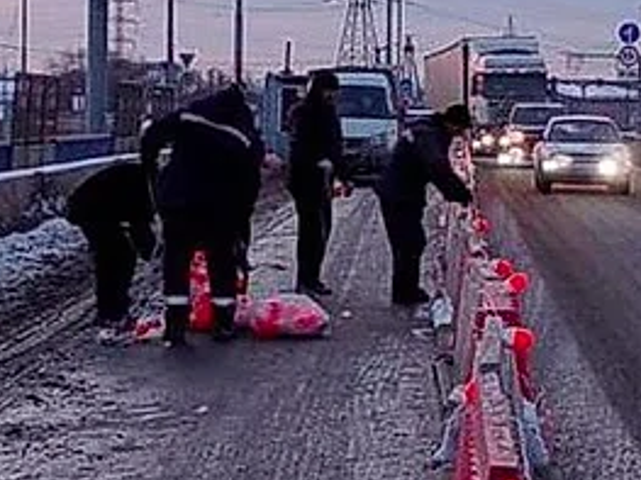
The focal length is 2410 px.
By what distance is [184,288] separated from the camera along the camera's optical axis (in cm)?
1740

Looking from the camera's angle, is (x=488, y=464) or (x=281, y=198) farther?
(x=281, y=198)

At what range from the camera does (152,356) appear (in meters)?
17.2

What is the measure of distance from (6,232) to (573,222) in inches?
418

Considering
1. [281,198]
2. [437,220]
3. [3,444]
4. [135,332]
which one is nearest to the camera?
[3,444]

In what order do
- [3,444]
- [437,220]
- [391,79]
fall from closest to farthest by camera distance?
[3,444] < [437,220] < [391,79]

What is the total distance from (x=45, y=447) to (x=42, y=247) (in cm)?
1543

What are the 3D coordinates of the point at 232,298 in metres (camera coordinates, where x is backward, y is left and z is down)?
(-18.13, 0.66, 0.44)

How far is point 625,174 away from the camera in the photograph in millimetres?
48261

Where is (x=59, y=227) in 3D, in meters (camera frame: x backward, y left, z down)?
(-31.09, 3.33, -0.15)

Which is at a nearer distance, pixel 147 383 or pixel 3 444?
pixel 3 444

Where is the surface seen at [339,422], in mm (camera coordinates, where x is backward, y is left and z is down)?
(-13733, -110, 1043)

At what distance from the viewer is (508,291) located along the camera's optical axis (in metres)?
14.5

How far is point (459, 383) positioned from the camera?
14378 millimetres

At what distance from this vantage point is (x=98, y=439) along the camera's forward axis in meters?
13.2

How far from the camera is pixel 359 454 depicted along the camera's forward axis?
1252 centimetres

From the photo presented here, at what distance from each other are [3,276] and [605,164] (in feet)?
83.3

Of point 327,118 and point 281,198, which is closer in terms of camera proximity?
point 327,118

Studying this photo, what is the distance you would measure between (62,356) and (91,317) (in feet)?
10.1

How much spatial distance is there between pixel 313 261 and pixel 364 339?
338 cm

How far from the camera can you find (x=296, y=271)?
965 inches

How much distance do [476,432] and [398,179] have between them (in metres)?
11.4

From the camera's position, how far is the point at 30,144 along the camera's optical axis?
4123 centimetres
